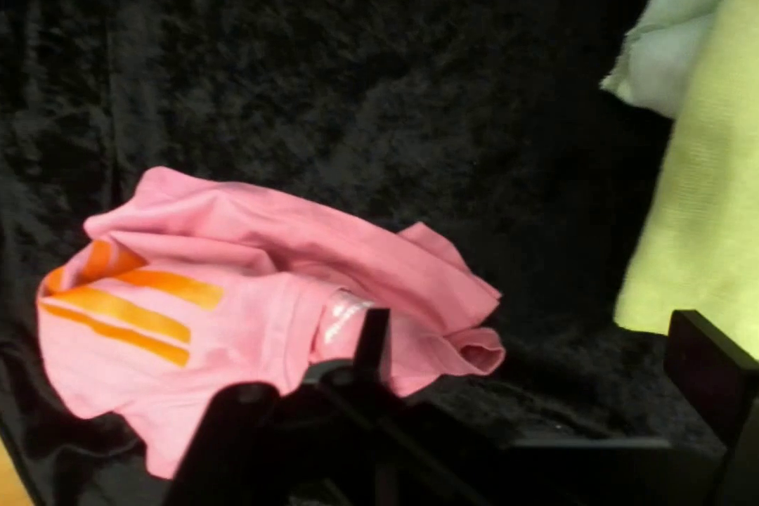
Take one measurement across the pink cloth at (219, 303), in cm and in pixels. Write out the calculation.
True size ≈ 21.3 cm
Edges: (43, 361), (435, 233)
Size in the image = √((435 − 43)² + (361 − 233)²) = 412 px
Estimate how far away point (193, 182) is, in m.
0.280
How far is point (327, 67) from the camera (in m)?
0.269
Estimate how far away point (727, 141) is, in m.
0.198
